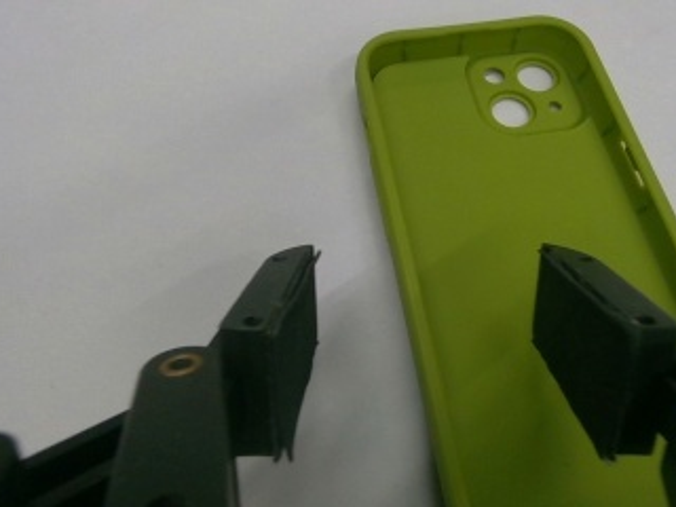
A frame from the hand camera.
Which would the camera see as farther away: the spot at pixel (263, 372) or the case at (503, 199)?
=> The case at (503, 199)
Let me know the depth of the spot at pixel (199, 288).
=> About 12.7 cm
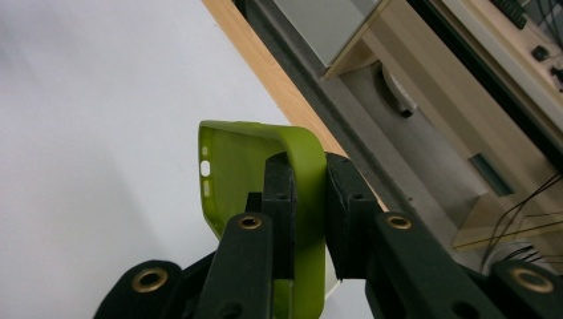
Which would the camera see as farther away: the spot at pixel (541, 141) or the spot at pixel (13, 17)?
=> The spot at pixel (541, 141)
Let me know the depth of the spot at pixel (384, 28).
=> About 137.2 cm
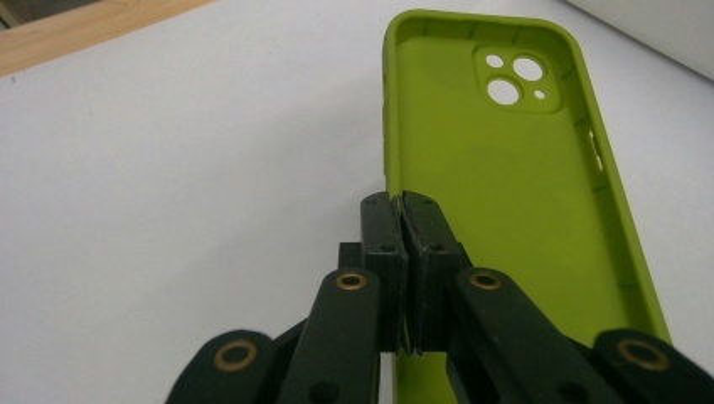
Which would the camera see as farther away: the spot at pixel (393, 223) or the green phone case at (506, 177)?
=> The green phone case at (506, 177)
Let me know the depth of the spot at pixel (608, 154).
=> About 10.7 cm
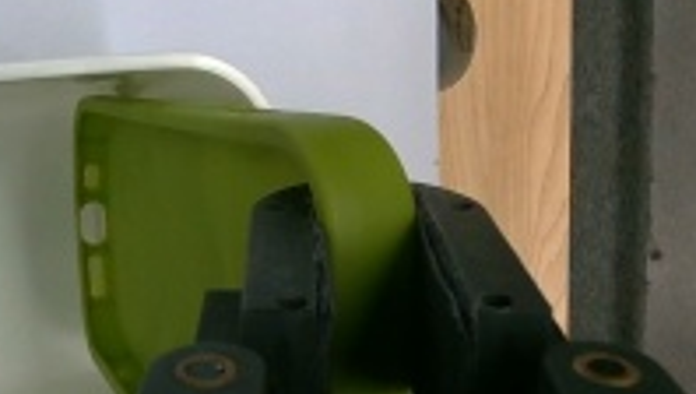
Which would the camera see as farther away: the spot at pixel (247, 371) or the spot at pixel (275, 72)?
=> The spot at pixel (275, 72)
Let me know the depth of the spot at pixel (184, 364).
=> About 7.0 cm
